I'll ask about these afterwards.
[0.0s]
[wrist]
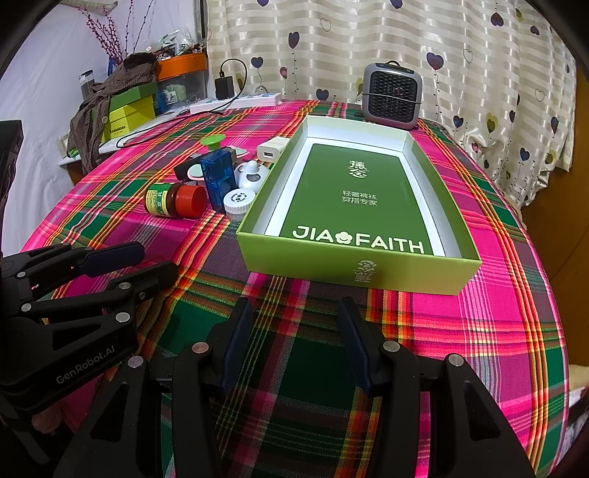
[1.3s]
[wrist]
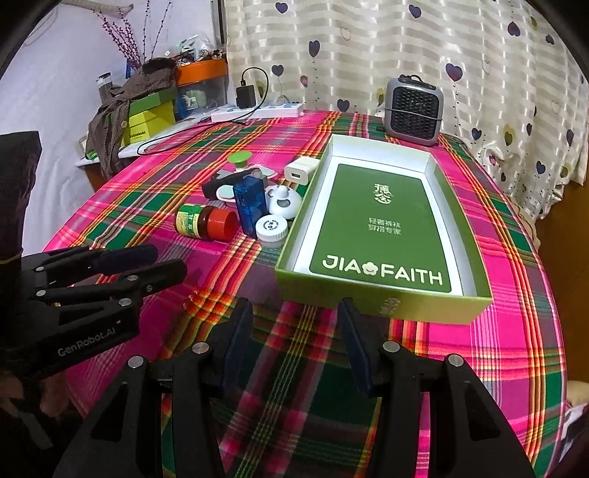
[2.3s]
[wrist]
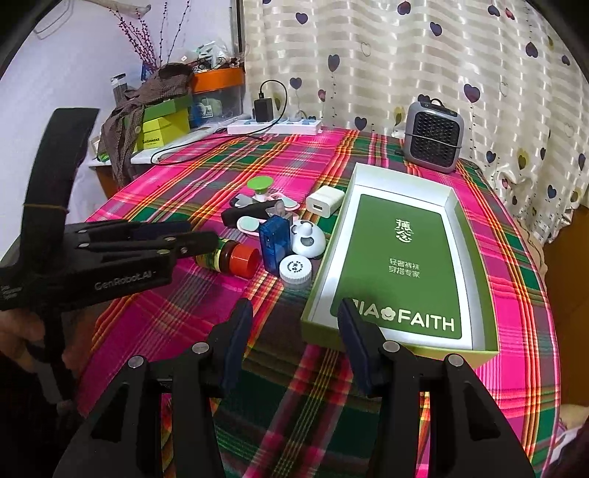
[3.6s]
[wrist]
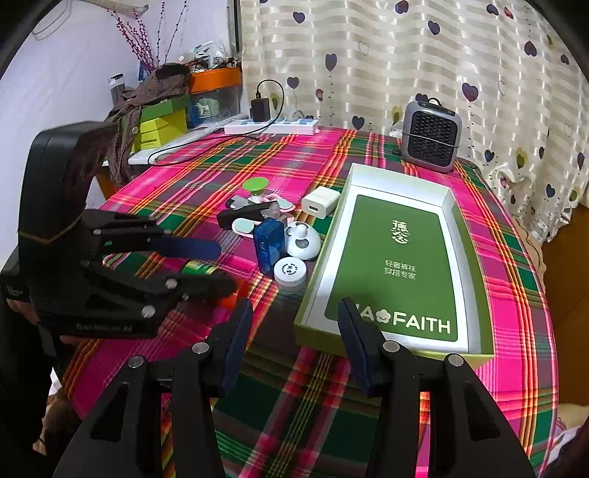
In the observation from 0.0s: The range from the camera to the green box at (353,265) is 4.8 inches.
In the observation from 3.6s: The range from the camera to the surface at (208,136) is 22.4 inches.
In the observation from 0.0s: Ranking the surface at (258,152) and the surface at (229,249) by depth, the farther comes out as the surface at (258,152).
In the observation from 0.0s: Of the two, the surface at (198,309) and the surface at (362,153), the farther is the surface at (362,153).
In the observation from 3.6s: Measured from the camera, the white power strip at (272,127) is 20.5 inches away.
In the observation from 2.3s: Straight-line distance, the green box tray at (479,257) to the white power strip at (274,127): 21.0 inches.
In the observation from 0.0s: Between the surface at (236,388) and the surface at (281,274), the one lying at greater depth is the surface at (281,274).
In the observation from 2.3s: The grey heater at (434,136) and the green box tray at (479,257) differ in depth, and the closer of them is the green box tray.
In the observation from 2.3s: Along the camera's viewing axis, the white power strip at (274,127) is 20.6 inches out.
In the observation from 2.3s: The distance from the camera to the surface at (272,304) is 7.1 inches.
